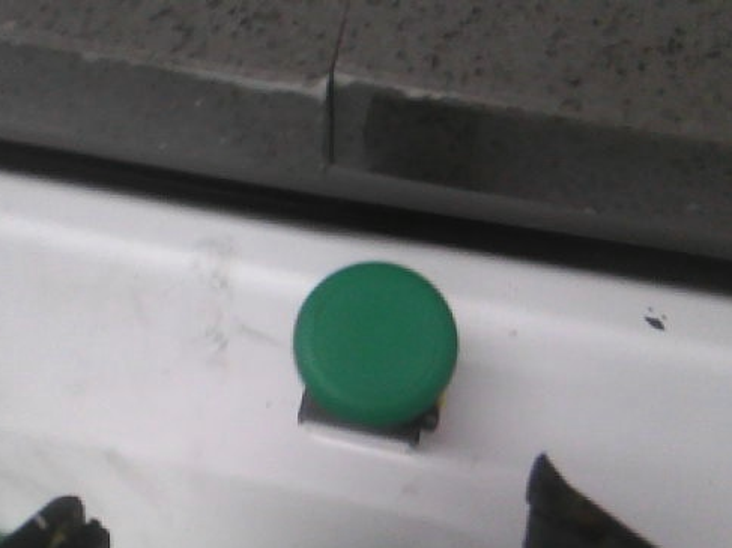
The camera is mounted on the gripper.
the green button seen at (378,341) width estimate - 0.038m
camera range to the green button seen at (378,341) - 0.171m
